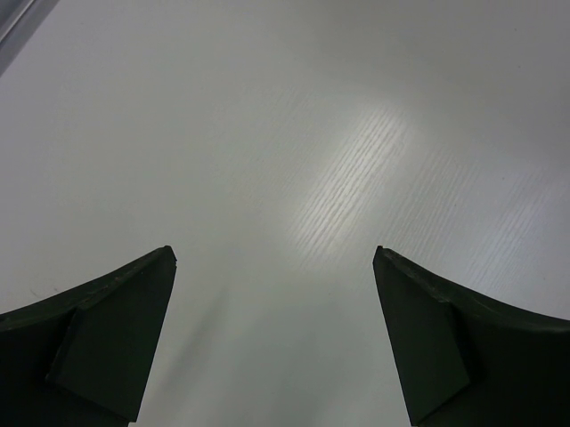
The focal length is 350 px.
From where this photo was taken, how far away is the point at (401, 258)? 12.7 centimeters.
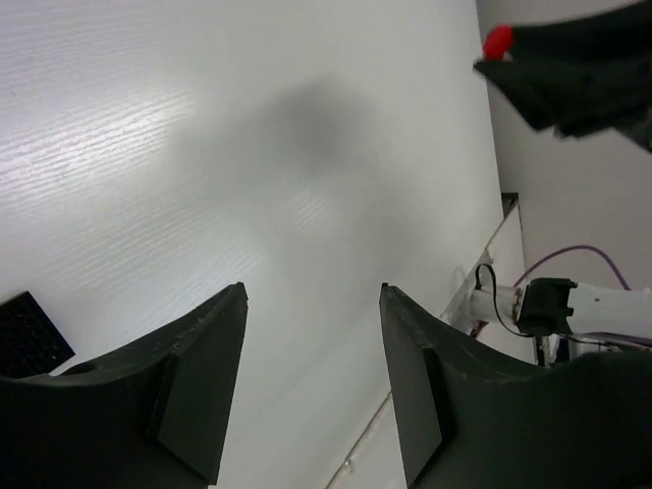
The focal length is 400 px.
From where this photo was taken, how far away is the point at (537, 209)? 86.7 centimeters.
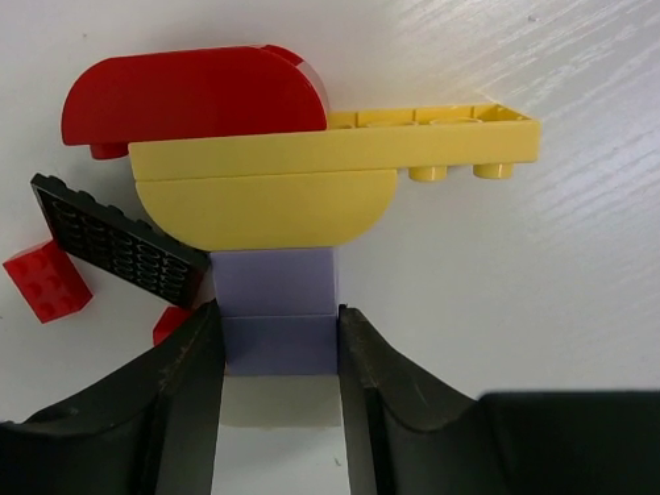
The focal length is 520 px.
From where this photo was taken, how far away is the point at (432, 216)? 15.7 centimeters.
